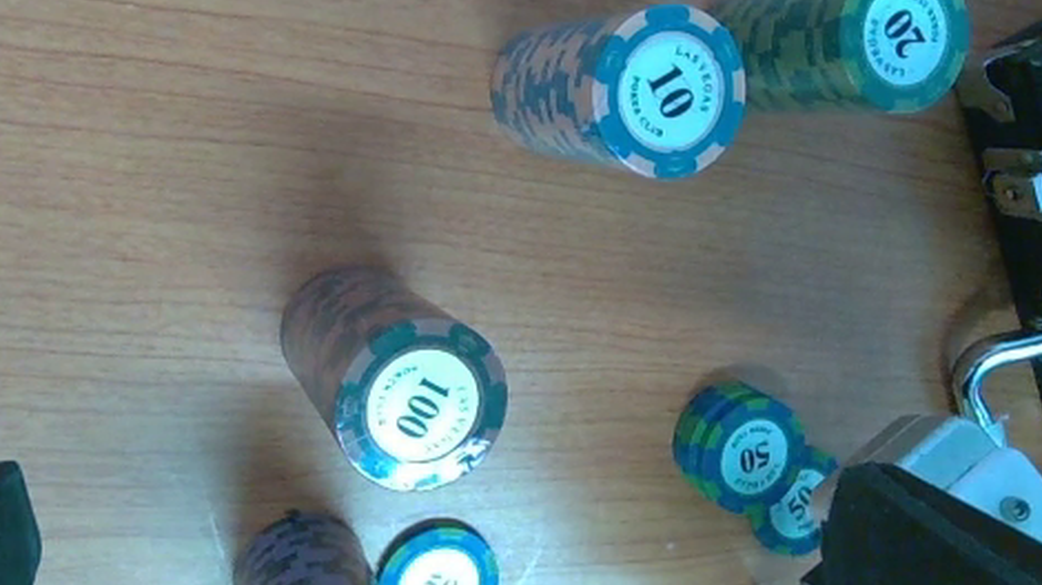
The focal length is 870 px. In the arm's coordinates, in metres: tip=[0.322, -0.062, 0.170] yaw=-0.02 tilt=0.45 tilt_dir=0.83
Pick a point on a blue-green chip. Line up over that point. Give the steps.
Blue-green chip: at (440, 577)
Where the gripper would land: (263, 272)
Gap right in the picture ≈ 0.050 m
Gap up in the picture ≈ -0.098 m
Picture right, in the arm's axes = (cos(yaw), sin(yaw)) = (cos(-0.02), sin(-0.02)) = (1.000, -0.020)
Picture up, in the arm's axes = (-sin(yaw), cos(yaw)) = (0.020, 1.000)
Move = gap right * picture right + gap up * picture up = 0.050 * (1.000, -0.020) + (-0.098) * (0.020, 1.000) = (0.048, -0.099) m
Target = tip + move = (0.322, -0.062) + (0.048, -0.099) = (0.370, -0.161) m
Length of the move = sqrt(0.048^2 + (-0.099)^2) = 0.110 m
Lined up before the move (within 0.02 m)? 0.110 >= 0.02, so no
